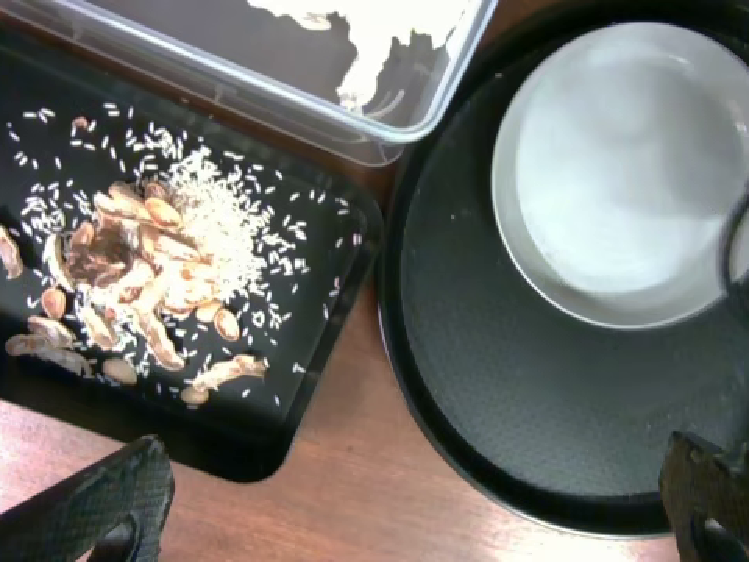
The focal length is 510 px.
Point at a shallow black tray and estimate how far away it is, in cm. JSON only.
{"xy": [227, 437], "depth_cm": 32.3}
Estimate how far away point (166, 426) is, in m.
0.313
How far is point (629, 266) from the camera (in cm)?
34.3
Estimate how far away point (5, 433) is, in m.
0.315
